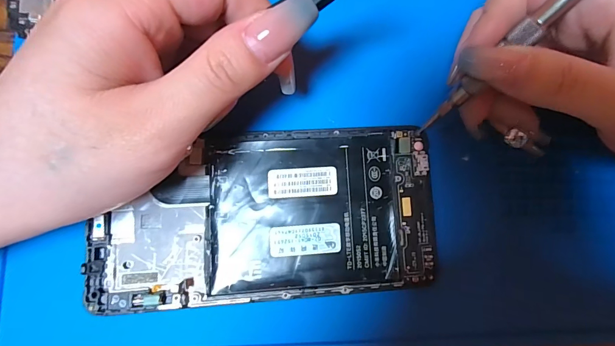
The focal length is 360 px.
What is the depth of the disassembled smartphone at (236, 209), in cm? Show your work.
Edges: (86, 233), (433, 202)
True span across the line of sight ≈ 15.3 cm
Span in pixels = √((433 − 86)² + (233 − 202)²) = 348 px
Depth = focal length × true span / span in pixels = 360 × 15.3 / 348 = 15.8 cm
